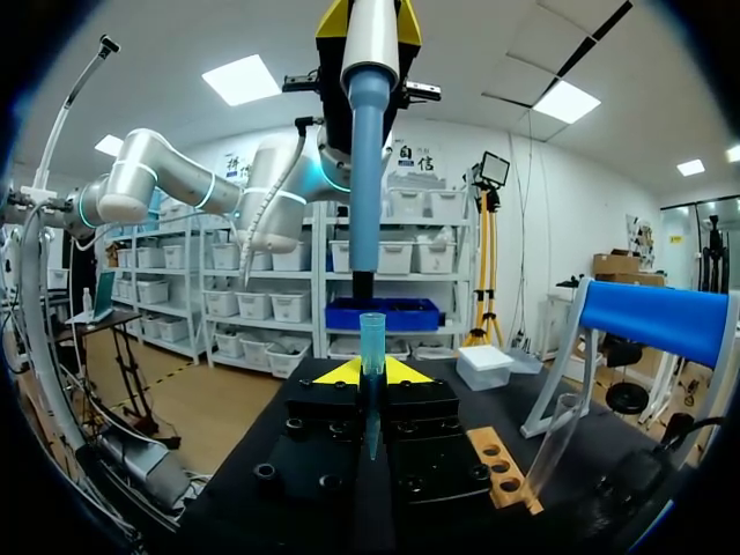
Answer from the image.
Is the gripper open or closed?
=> Closed on a bluish tube
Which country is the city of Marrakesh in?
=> Marrakesh is in Morocco.
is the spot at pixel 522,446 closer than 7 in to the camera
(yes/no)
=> No
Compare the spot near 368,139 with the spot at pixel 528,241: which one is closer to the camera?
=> spot near 368,139
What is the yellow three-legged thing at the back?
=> A tripod stand with a light
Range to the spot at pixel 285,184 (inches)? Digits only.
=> 12.0
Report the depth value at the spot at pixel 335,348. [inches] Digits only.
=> 78.8
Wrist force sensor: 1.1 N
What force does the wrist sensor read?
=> The wrist force sensor reads 1.1 N.
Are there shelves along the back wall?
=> Yes, white shelves stand along the back wall.
